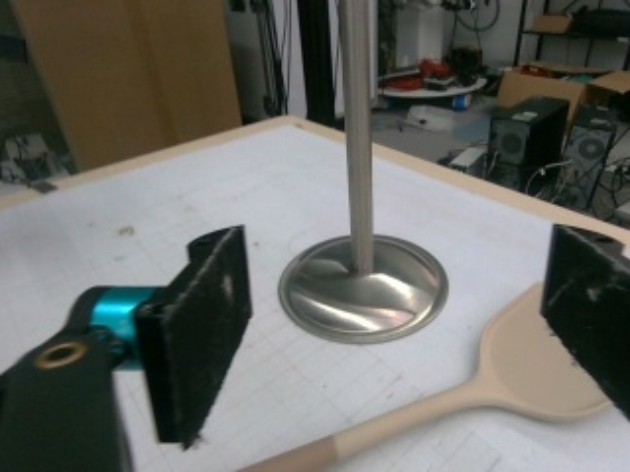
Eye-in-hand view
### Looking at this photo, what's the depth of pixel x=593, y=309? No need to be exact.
Somewhere near 8 centimeters.

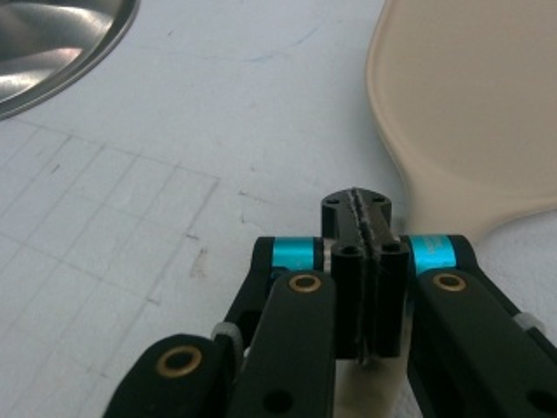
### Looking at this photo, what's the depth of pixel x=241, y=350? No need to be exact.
Somewhere near 7 centimeters.

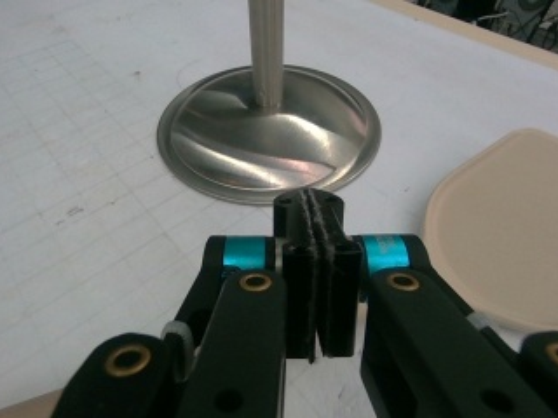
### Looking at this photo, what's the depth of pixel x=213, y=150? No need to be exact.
Somewhere near 23 centimeters.

